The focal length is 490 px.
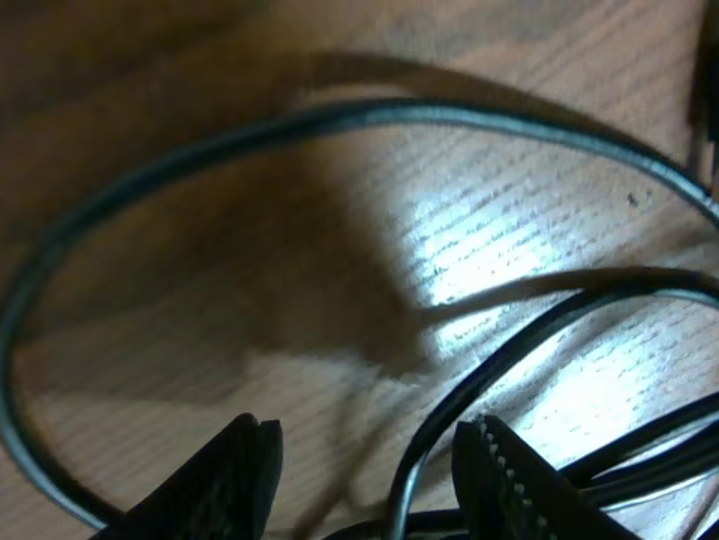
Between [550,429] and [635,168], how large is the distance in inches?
2.61

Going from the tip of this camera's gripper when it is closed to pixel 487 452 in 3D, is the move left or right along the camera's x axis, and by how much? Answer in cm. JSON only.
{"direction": "right", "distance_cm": 2.1}

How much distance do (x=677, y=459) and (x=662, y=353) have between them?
32 millimetres

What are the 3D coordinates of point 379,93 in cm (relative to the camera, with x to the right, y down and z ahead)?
(0.4, -3.0, 8.4)

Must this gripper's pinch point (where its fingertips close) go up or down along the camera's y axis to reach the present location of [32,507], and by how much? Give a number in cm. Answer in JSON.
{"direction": "down", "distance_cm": 2.0}

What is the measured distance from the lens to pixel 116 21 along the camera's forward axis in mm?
75

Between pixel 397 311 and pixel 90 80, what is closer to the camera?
pixel 90 80

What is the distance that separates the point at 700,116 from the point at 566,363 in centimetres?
5.9

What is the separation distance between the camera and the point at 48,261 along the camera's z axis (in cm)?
8.9

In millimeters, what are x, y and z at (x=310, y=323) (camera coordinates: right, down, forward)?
(-10, 11, 101)

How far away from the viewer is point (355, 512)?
0.409ft

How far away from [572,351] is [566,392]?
0.039 feet

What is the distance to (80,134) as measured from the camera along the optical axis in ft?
0.266

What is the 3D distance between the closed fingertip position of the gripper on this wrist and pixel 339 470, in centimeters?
2.8

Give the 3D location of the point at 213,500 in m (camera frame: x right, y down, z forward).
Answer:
(-0.021, 0.032, 0.069)

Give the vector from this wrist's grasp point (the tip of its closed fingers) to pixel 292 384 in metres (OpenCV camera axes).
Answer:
(-0.015, -0.009, 0.011)

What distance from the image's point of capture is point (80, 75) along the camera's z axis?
0.077 meters

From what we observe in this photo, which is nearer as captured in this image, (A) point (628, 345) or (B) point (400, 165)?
(B) point (400, 165)

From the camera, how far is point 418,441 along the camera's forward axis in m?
0.114

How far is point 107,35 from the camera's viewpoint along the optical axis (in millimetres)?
76

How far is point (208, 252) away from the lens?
0.092 meters

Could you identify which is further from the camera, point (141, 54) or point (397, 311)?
point (397, 311)

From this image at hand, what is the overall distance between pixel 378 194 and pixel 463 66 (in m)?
0.027

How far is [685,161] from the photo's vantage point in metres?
0.096
